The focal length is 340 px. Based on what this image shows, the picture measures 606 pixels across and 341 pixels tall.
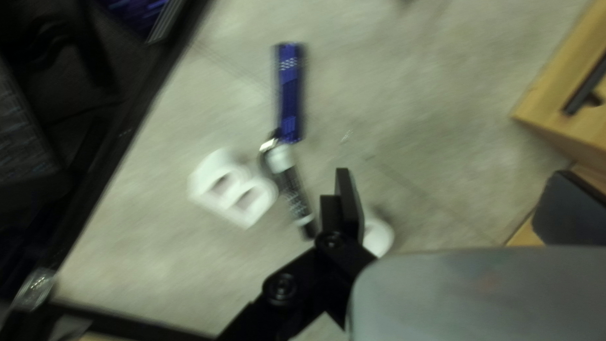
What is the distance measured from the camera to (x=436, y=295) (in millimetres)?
71

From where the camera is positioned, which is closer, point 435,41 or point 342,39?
point 342,39

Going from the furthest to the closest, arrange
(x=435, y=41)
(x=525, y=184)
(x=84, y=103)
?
(x=525, y=184) > (x=435, y=41) > (x=84, y=103)

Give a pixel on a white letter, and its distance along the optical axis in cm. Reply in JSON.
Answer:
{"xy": [234, 191], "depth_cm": 30.5}

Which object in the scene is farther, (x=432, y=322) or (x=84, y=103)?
(x=84, y=103)

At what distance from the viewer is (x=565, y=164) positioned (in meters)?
0.464

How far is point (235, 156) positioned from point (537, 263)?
27.8cm

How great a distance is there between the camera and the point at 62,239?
32.6 cm

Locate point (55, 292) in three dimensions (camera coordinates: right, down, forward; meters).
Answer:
(-0.254, 0.124, 0.346)

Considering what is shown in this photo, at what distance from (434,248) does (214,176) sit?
1.094 feet

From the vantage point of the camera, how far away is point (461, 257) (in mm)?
80

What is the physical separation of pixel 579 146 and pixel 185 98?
15.46 inches

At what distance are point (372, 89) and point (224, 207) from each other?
184mm

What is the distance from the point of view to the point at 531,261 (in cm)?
7.8

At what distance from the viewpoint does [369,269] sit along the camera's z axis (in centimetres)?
8.1

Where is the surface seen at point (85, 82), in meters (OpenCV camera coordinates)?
(-0.176, -0.072, 0.273)

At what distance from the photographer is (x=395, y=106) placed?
0.353 meters

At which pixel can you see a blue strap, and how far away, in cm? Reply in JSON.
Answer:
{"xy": [290, 98], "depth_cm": 29.6}

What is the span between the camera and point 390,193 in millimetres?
406
